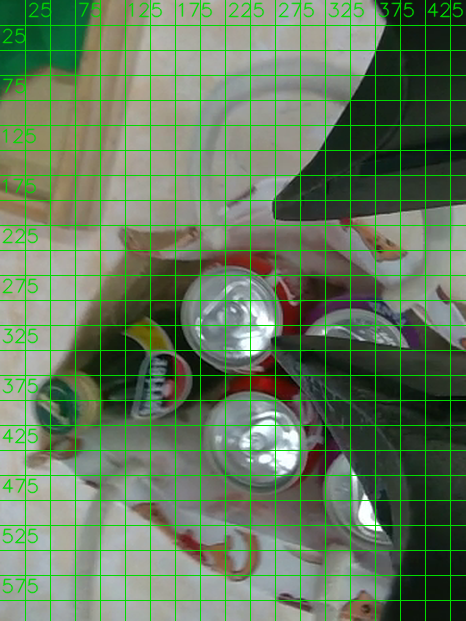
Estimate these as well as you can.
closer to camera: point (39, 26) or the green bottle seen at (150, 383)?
green bottle seen at (150, 383)
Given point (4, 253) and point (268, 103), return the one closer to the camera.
point (268, 103)
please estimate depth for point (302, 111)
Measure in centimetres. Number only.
37.2
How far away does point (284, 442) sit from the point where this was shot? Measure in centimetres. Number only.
27.8
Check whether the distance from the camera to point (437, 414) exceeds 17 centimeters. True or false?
false
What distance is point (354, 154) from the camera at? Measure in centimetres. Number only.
8.6
